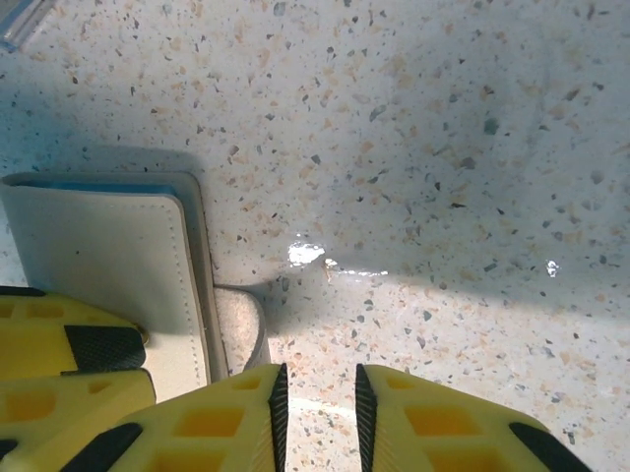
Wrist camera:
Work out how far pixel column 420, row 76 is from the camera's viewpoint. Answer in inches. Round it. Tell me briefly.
The camera sees pixel column 420, row 76 at a depth of 4 inches.
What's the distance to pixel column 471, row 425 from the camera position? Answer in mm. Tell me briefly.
In this image, the depth of pixel column 471, row 425 is roughly 65 millimeters.
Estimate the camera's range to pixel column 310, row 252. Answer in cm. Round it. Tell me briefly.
Measured from the camera, pixel column 310, row 252 is 12 centimeters away.
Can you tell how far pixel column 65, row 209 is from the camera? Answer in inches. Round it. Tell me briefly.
The estimated depth of pixel column 65, row 209 from the camera is 5 inches.
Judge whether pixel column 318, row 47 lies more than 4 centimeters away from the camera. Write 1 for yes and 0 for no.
1
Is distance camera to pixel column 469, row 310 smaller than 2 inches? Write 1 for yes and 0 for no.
0
